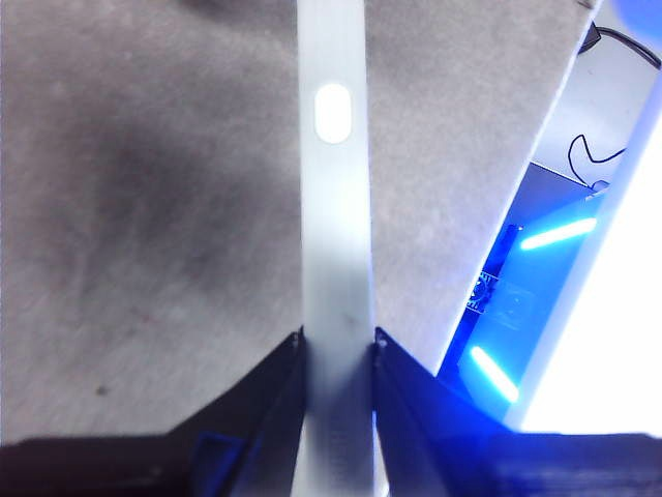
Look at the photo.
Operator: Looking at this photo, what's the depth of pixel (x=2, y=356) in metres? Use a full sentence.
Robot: From the lens, pixel (x=2, y=356) is about 0.246 metres away.
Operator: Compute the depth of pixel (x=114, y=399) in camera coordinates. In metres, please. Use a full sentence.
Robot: Measured from the camera, pixel (x=114, y=399) is 0.244 metres away.
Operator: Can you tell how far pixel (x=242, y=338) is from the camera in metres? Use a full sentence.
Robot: By my estimate, pixel (x=242, y=338) is 0.244 metres from the camera.
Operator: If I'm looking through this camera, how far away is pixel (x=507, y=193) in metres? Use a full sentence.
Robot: In camera coordinates, pixel (x=507, y=193) has a depth of 0.245 metres.
